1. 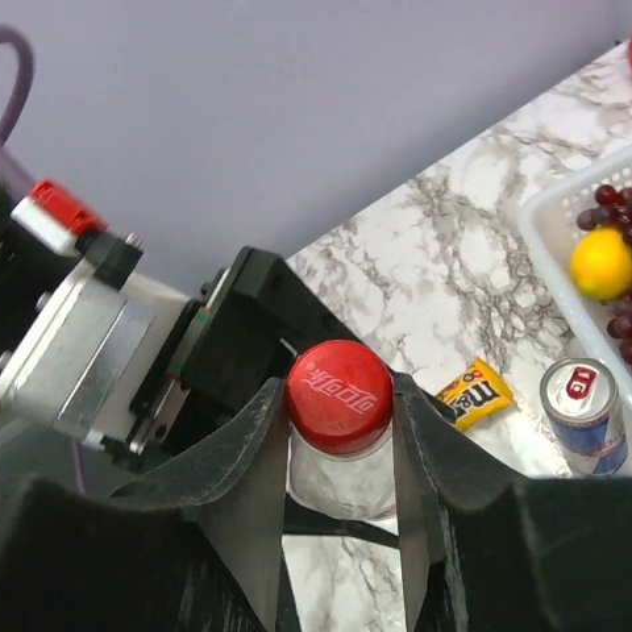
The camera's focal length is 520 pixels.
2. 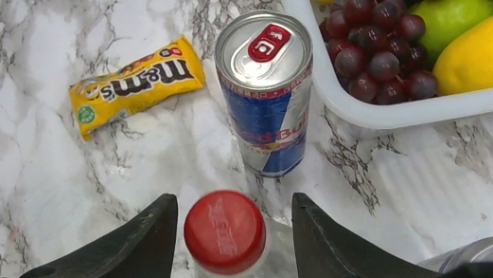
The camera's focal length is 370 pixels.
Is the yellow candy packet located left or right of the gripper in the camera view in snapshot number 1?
Right
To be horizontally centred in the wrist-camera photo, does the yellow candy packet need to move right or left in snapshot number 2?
Right
